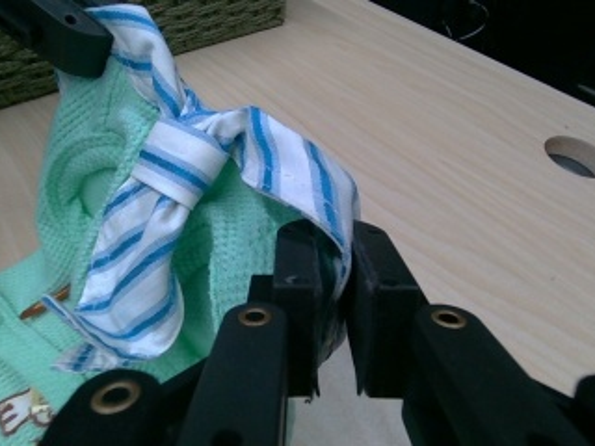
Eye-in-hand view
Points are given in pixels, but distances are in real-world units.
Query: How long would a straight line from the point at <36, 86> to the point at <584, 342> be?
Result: Just about 39.3 centimetres.
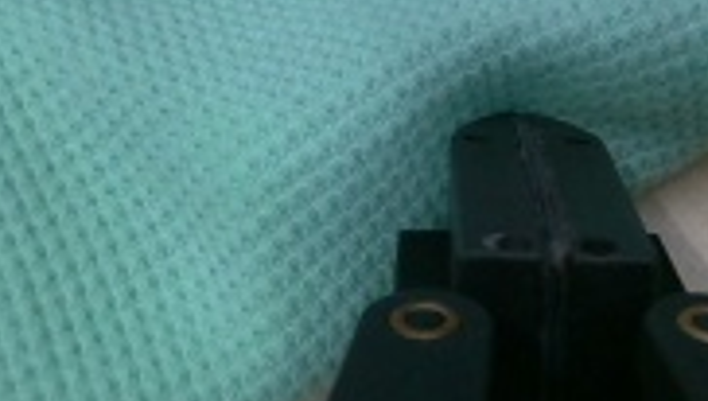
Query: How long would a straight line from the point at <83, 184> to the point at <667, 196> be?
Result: Just about 6.8 centimetres.
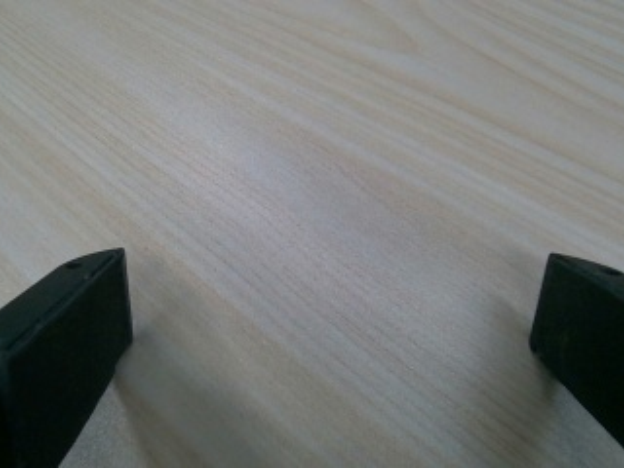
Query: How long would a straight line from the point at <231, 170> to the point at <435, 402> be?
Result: Just about 7.8 centimetres.
